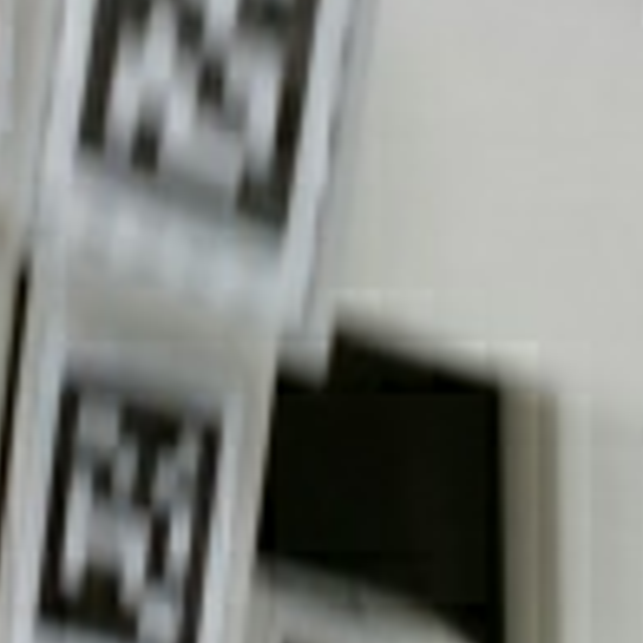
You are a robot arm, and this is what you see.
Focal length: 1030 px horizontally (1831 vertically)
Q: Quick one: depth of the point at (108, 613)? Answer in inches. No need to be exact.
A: 5 inches.
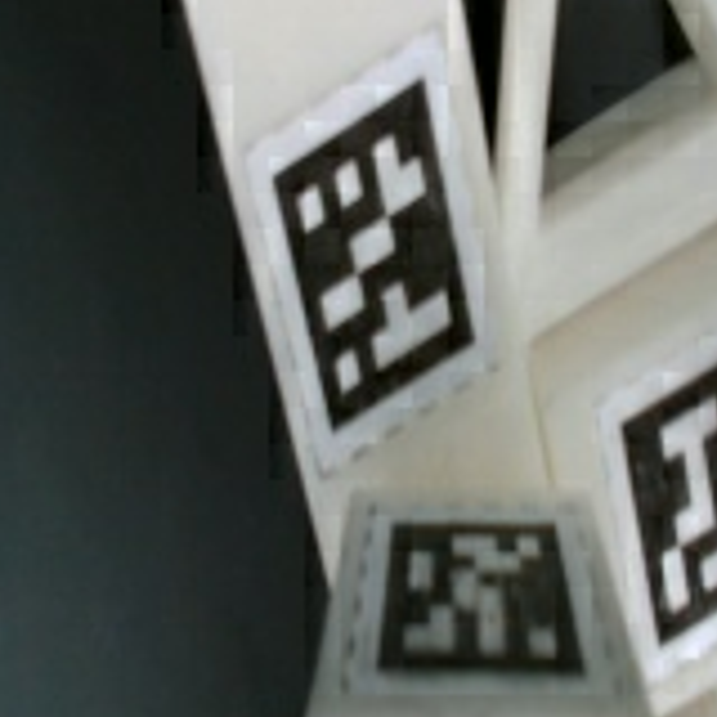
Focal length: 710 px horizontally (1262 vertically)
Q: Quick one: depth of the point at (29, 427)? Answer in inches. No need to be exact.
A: 8 inches.
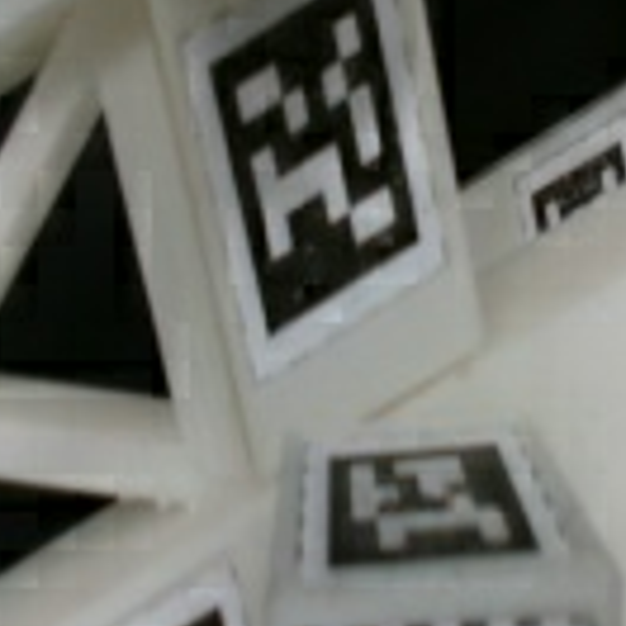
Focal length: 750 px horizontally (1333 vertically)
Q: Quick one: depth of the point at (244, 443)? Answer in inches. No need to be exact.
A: 4 inches.
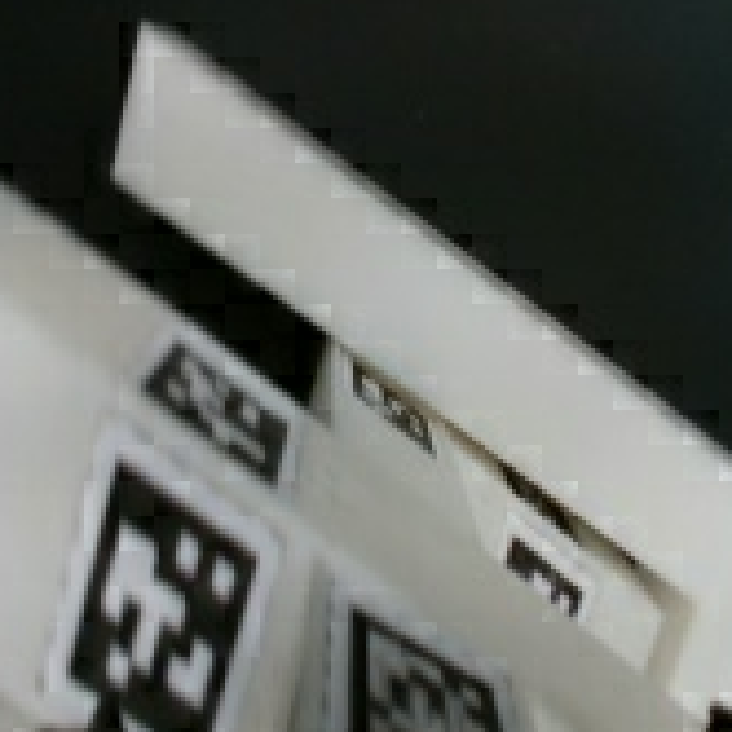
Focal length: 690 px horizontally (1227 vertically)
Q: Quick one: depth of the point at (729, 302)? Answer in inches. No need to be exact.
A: 8 inches.
